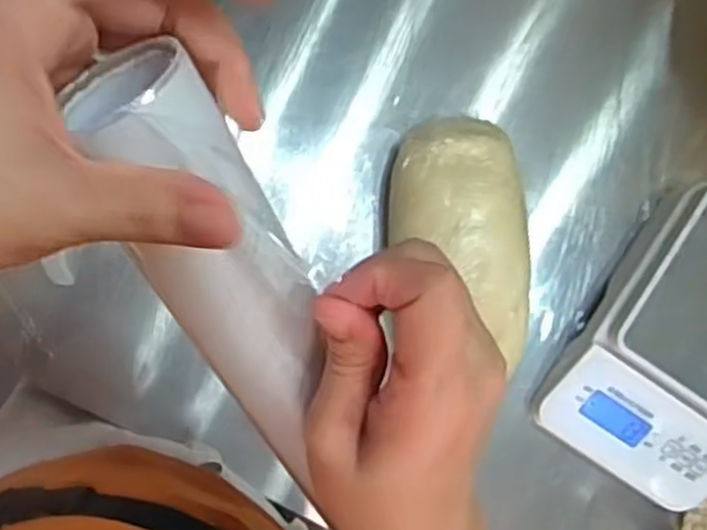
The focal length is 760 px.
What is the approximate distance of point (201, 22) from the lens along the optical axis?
0.22 meters

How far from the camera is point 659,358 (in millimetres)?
620

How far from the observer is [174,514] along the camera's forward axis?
1.344 feet

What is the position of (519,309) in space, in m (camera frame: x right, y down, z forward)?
(0.120, 0.035, 0.585)

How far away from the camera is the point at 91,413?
0.59 meters

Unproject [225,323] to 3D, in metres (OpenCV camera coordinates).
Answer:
(-0.041, 0.019, 0.239)

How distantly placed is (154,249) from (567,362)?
456mm

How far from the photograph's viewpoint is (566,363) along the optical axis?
0.62 m

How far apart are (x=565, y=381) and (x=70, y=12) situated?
505 mm

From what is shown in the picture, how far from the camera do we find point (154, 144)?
0.20m

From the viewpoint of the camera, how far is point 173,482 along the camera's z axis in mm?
434

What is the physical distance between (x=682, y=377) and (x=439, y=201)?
0.24m

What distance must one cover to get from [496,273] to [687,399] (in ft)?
0.62

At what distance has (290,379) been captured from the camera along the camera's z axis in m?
0.26

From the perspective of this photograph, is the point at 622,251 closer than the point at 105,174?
No

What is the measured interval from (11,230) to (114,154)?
3.4 cm

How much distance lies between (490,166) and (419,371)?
0.39 m

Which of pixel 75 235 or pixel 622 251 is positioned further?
pixel 622 251

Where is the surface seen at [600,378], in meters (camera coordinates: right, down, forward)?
(0.188, 0.091, 0.616)

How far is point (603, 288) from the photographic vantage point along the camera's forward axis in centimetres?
64.7

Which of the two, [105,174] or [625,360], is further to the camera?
[625,360]
